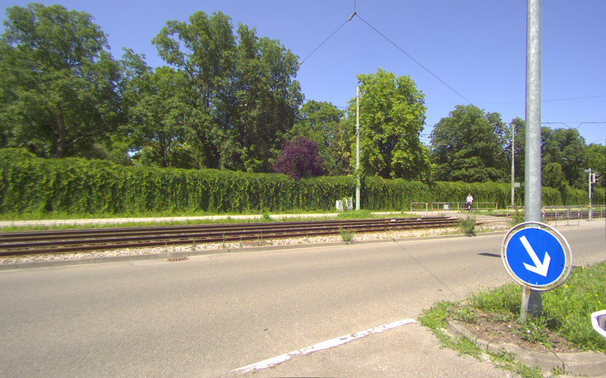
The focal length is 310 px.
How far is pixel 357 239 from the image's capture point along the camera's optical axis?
10.1 m

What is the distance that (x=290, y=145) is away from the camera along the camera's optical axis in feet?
78.3

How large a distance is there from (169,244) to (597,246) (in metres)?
12.5

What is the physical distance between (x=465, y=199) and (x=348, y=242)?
2378 centimetres

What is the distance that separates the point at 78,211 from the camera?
16.7 metres

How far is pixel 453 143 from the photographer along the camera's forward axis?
1854 inches

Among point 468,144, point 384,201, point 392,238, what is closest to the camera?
point 392,238

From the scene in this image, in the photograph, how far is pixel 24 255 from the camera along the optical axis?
7.36m

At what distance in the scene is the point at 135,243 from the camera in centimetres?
905

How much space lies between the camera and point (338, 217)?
19.6 metres

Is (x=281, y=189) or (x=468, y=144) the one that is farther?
(x=468, y=144)

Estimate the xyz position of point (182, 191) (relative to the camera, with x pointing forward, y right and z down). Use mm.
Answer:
(19645, -7788, 12)

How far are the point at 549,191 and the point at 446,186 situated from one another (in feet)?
82.4

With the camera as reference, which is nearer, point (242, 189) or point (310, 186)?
point (242, 189)

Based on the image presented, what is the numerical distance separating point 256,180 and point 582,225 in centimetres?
1928

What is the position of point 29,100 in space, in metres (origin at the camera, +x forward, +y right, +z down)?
(18.33, -16.29, -5.18)

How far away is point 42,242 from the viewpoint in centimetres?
913

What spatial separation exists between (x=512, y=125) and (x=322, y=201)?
103 feet

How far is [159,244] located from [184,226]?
486 centimetres

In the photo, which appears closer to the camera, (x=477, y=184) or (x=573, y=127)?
(x=477, y=184)

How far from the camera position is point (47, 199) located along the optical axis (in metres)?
16.2

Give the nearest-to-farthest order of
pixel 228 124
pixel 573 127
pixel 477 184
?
pixel 228 124
pixel 477 184
pixel 573 127

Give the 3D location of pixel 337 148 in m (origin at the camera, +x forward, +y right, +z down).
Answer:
(53.20, 5.47, -7.03)
